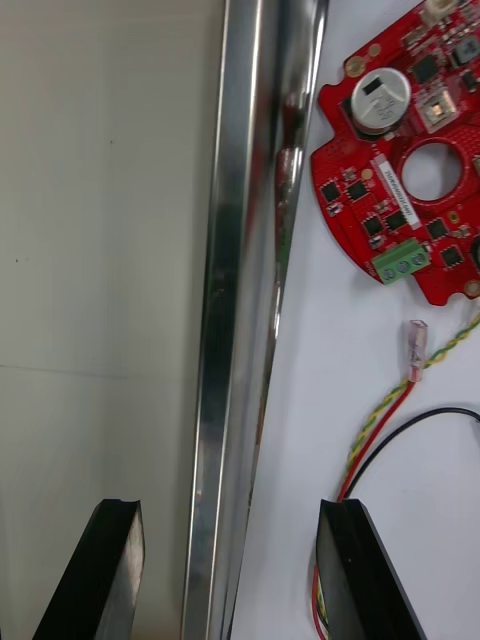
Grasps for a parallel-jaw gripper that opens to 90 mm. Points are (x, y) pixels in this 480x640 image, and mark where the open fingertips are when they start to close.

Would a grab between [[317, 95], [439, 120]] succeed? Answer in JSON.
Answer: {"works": true}

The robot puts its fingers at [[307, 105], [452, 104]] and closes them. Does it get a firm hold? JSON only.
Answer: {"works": true}

